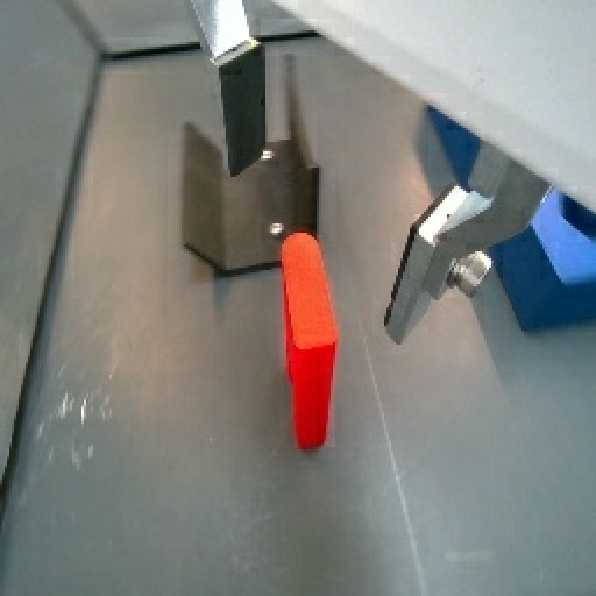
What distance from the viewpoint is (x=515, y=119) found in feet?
0.21

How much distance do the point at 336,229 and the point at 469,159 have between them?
131mm

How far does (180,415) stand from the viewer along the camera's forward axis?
25.5 cm

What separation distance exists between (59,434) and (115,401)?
0.04 m

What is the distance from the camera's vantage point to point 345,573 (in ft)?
0.69

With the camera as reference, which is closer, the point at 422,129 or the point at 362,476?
the point at 362,476

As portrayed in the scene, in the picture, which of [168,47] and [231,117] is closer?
[231,117]

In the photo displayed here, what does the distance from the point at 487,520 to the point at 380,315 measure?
124mm

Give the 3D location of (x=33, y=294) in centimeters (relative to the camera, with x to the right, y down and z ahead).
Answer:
(-20.3, -0.3, 28.5)

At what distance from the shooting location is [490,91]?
2.52 inches

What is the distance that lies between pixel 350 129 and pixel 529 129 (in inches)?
13.82

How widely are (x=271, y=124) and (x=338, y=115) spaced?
2.97 inches

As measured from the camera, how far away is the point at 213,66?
0.423ft

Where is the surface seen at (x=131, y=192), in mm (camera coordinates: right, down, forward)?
(-157, -80, 356)

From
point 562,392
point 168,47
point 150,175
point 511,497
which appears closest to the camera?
point 511,497

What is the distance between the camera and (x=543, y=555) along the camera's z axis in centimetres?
21.2

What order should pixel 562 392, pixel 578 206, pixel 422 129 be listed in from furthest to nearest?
pixel 422 129 → pixel 578 206 → pixel 562 392

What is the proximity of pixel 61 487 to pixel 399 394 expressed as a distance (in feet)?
0.76

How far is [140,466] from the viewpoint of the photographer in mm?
240

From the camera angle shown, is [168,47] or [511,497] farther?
[168,47]

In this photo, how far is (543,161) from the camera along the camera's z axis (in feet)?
0.20

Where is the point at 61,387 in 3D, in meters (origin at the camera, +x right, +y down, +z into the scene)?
(-0.169, 0.048, 0.266)

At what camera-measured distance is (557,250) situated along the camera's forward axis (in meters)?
0.25
